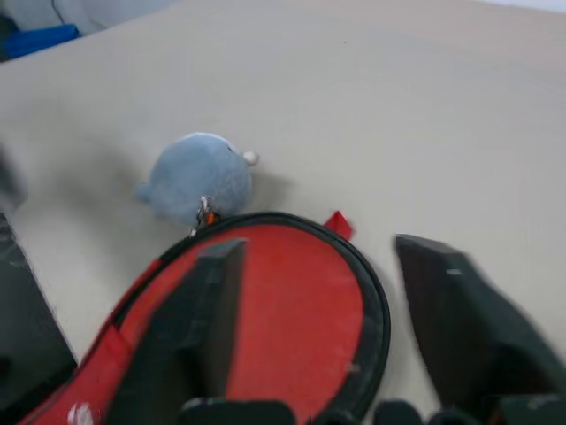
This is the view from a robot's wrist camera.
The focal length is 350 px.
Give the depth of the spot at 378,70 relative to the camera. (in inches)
The depth is 17.1 in.
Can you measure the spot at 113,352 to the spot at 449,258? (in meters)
Looks like 0.208 m.
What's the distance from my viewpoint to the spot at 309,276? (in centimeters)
That's 23.4 cm.
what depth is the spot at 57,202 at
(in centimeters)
Maybe 33.8 cm.
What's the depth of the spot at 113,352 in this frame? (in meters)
0.213 m from the camera.
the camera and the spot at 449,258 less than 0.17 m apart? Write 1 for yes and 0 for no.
1
